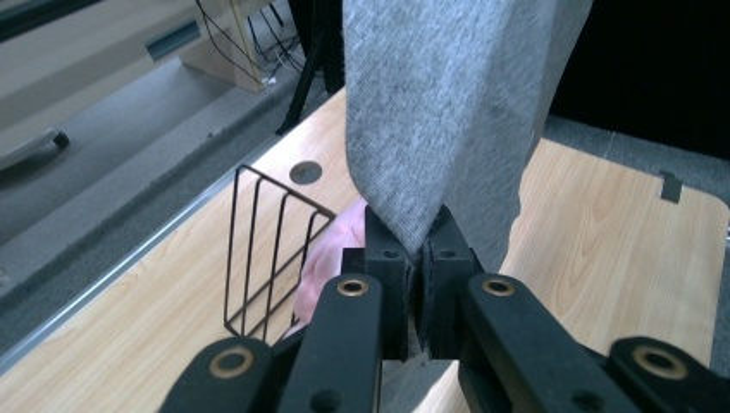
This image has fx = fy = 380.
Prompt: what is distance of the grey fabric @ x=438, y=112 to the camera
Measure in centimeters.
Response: 8.4 centimeters

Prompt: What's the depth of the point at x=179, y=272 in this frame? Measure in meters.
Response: 0.467 meters

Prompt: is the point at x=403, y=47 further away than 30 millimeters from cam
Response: Yep

